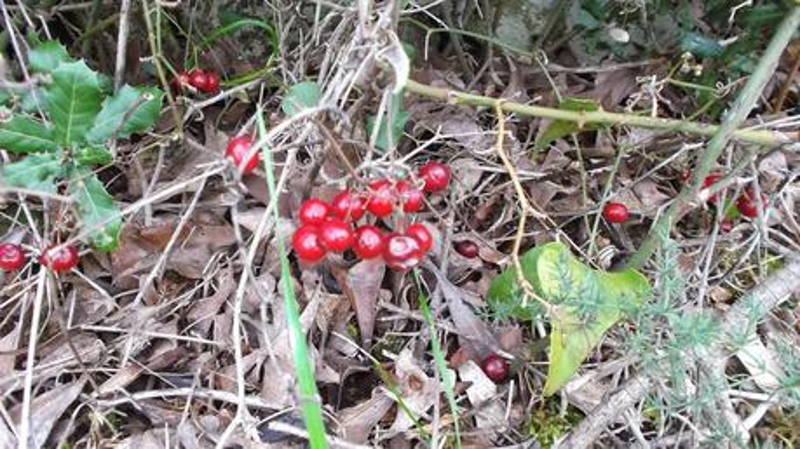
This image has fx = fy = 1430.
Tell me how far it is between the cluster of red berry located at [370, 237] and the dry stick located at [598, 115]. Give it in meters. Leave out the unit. 0.18
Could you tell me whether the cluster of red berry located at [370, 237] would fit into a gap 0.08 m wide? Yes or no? Yes
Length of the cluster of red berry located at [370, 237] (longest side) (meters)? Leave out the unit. 0.10
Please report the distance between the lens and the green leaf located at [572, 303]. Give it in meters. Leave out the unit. 0.84
